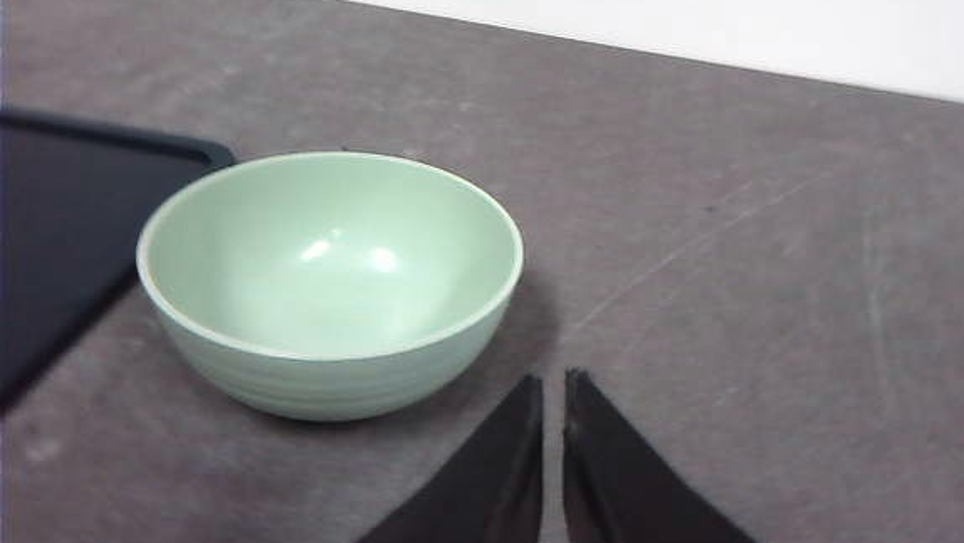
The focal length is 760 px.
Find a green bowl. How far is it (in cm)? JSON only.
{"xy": [330, 279], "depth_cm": 34.9}
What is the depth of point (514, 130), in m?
0.524
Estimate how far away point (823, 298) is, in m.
0.398
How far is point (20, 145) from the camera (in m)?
0.410
